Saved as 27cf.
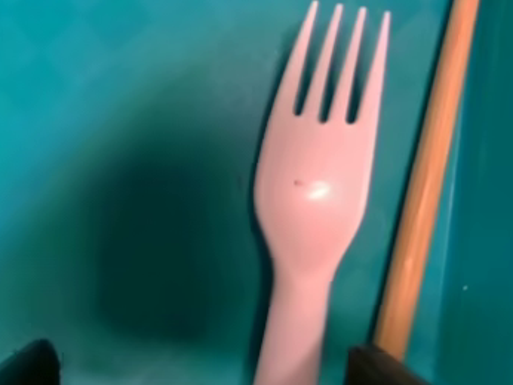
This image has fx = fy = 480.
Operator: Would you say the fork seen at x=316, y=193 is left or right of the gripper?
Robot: Aligning the TCP with the fork seen at x=316, y=193 requires a shift to the right.
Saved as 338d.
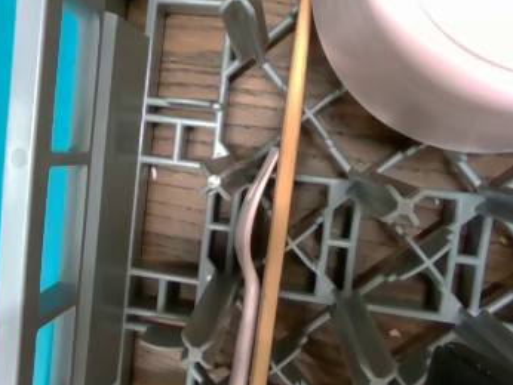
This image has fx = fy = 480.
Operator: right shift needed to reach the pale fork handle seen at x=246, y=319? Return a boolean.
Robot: True
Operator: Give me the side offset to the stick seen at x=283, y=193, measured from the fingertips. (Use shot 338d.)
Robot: To be in line with the stick seen at x=283, y=193, the fingertips should slide 3.0 centimetres right.
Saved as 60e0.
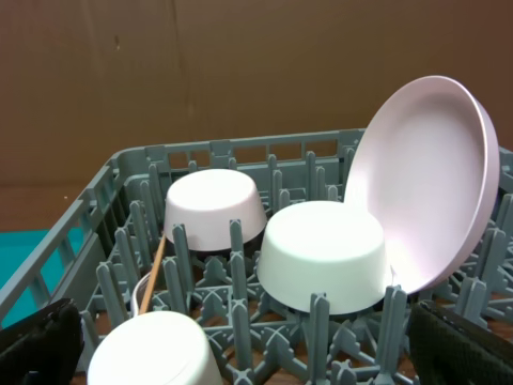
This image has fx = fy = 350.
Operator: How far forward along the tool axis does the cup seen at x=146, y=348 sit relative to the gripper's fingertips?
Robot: The cup seen at x=146, y=348 lies ahead of the gripper tips, along the gripper axis, by 4.6 centimetres.
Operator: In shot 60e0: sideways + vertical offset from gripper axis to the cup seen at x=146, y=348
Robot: To aim the arm at the cup seen at x=146, y=348, jog it 4.7 centimetres left and 6.5 centimetres down.
